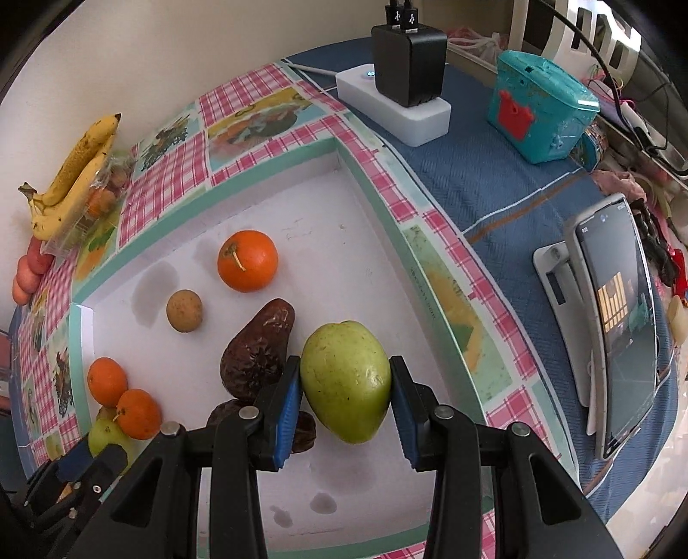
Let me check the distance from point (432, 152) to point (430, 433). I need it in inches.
7.5 inches
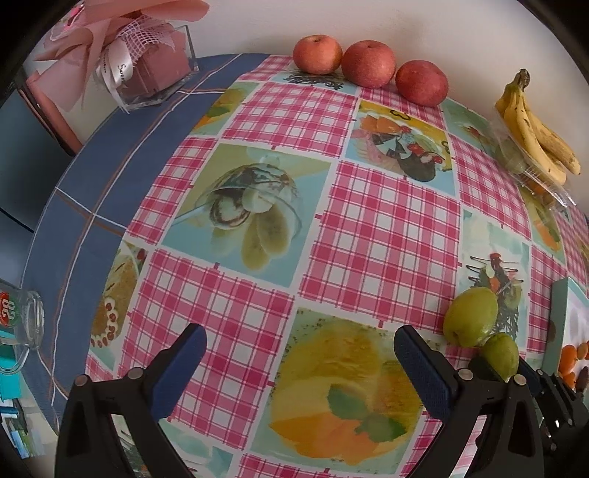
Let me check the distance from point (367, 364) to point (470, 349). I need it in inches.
3.7 inches
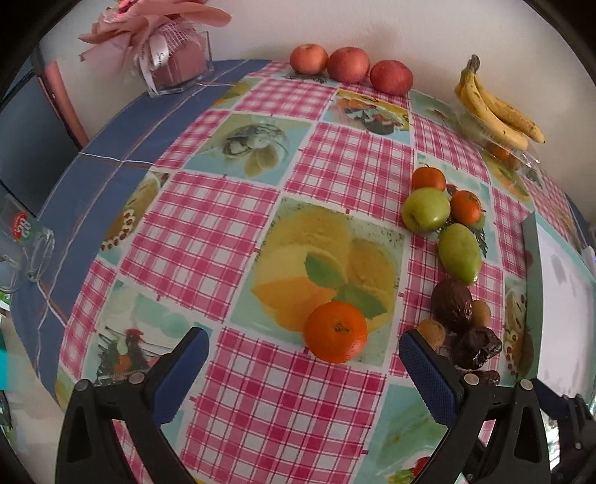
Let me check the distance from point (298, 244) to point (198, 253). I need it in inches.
3.3 inches
